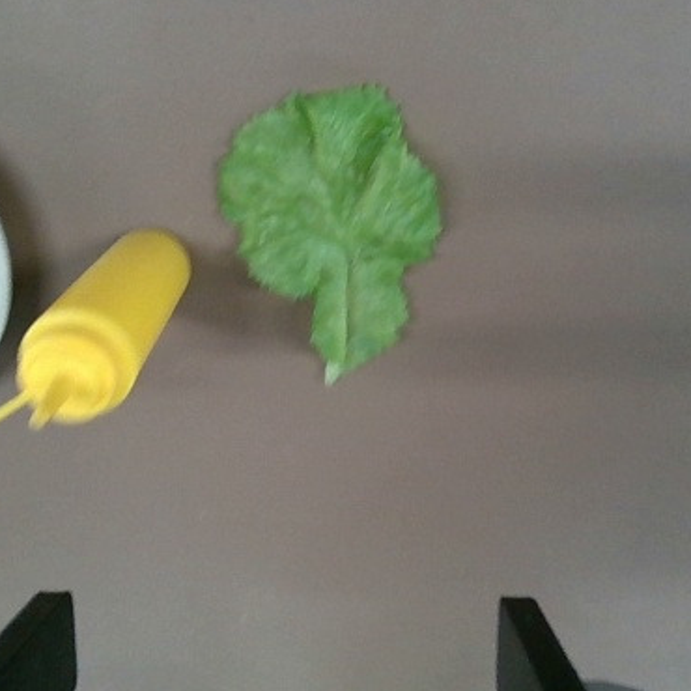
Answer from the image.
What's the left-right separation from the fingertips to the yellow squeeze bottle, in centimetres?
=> 8.9 cm to the left
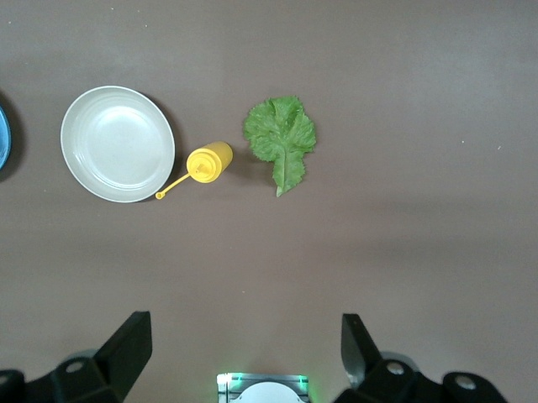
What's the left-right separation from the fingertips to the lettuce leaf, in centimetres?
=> 2.9 cm to the right
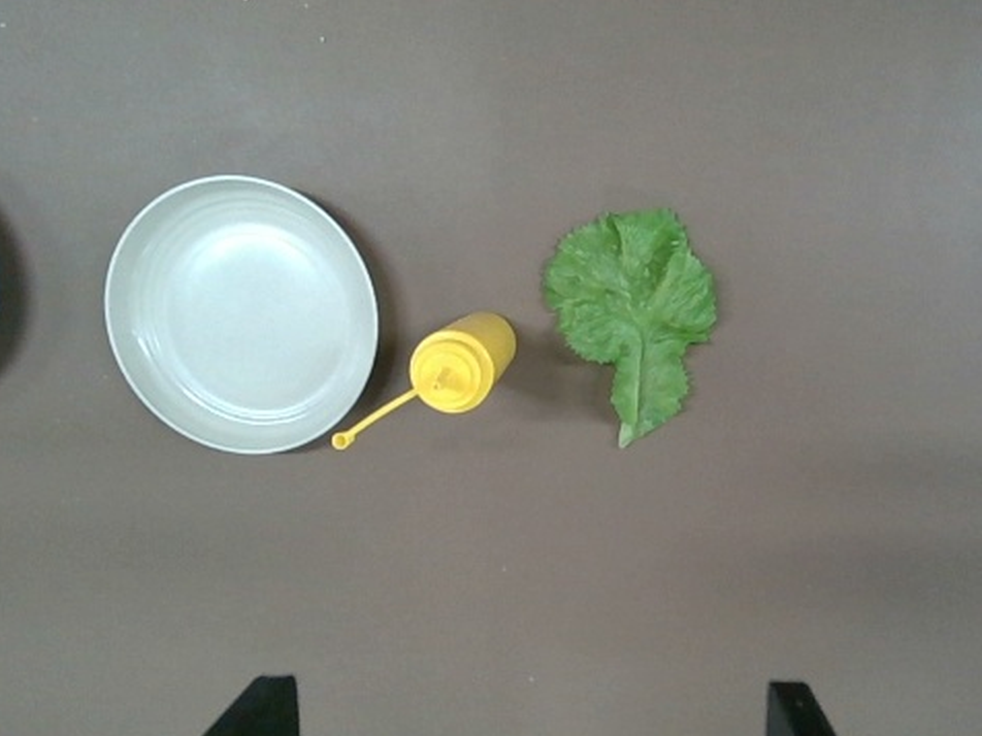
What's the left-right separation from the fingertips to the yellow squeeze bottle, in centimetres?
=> 6.1 cm to the left
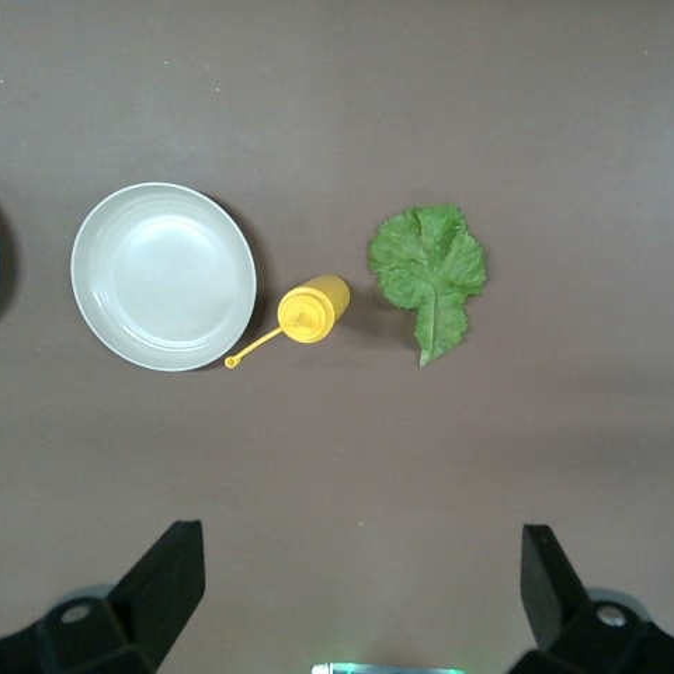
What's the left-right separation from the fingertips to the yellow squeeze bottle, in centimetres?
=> 6.1 cm to the left
